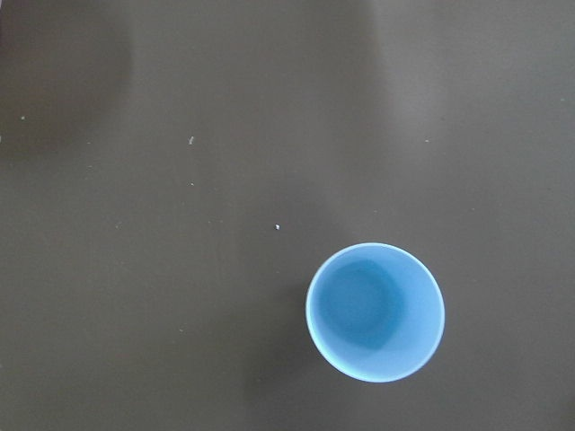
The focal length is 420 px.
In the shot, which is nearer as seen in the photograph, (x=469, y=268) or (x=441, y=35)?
(x=469, y=268)

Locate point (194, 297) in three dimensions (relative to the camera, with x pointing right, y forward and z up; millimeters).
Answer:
(-70, 316, -60)

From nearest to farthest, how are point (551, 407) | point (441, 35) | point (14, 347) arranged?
point (551, 407) < point (14, 347) < point (441, 35)

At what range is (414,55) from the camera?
0.34m

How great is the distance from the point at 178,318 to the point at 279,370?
8.5 centimetres

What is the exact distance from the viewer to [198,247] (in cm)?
32.1

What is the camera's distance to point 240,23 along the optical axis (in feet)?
1.15

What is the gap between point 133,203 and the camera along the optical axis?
32.9 centimetres

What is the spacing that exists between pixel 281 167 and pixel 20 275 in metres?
0.22

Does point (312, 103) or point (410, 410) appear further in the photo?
point (312, 103)

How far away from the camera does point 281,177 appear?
0.33 m

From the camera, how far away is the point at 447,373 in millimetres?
300

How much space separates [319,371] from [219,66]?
0.25 meters

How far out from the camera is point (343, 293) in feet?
1.02

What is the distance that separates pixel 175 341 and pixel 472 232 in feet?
0.78

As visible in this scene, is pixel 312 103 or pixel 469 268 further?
pixel 312 103

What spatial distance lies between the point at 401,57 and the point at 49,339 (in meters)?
0.35

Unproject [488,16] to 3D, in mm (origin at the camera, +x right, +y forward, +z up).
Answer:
(164, 341, 165)

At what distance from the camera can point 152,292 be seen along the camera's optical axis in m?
0.32

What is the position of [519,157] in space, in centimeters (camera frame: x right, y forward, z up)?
(17.9, 32.2, 4.7)

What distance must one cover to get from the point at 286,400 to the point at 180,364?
0.270 feet

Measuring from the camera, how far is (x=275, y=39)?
0.35 metres

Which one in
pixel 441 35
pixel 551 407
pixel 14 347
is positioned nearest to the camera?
pixel 551 407
